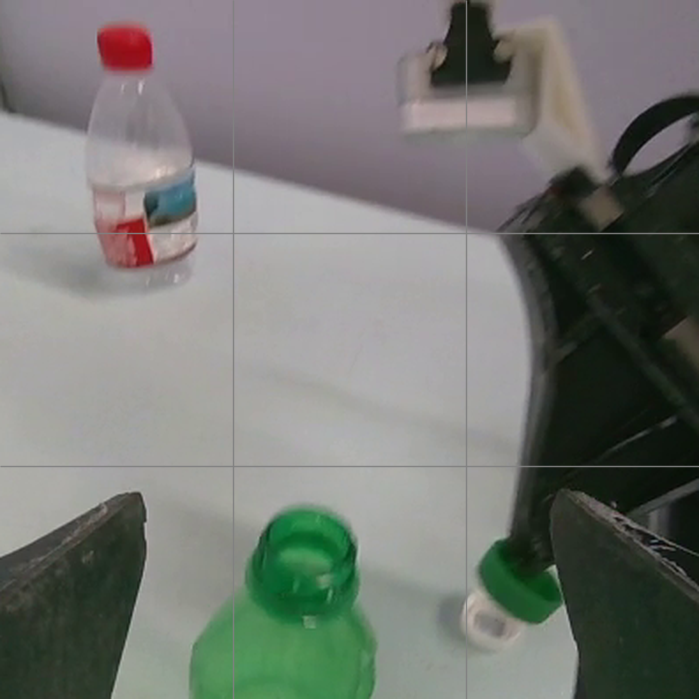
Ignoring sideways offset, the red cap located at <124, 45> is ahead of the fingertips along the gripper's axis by 0.354 meters.
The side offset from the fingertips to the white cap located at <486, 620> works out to 0.068 meters right.
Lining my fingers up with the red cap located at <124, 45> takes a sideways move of 0.135 meters left.
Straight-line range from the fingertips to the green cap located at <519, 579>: 0.104 meters.
